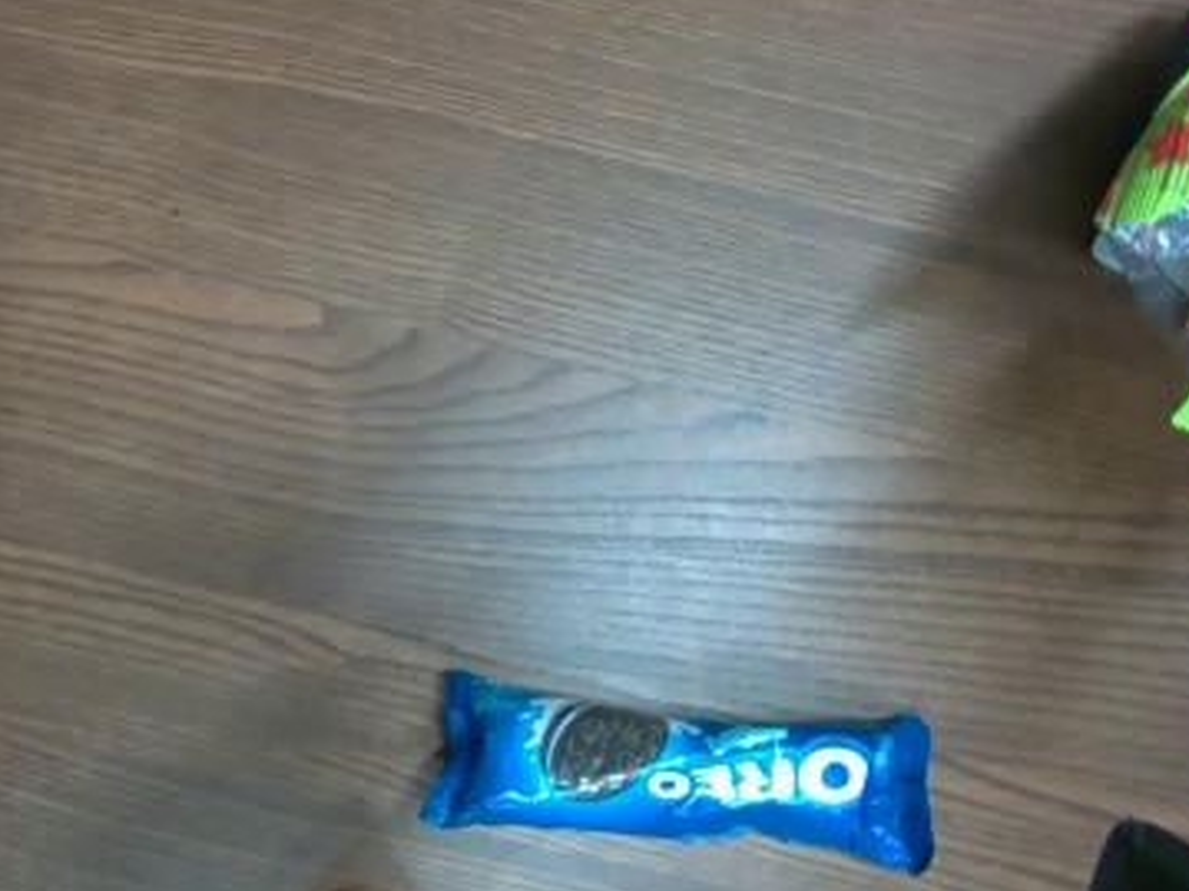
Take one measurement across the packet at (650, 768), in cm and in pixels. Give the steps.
True span ≈ 18.3 cm
Opposite edges: (448, 749), (926, 796)
Span in the image = √((926 − 448)² + (796 − 749)²) = 480 px
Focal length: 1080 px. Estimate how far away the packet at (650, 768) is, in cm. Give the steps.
Depth = focal length × true span ÷ span in the image = 1080 × 18.3 ÷ 480 = 41.2 cm
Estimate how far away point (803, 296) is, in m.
0.452
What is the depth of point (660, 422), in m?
0.444
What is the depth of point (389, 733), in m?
0.430
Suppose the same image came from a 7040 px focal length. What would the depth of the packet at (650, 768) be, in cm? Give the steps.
Depth = focal length × true span ÷ span in the image = 7040 × 18.3 ÷ 480 = 268.4 cm
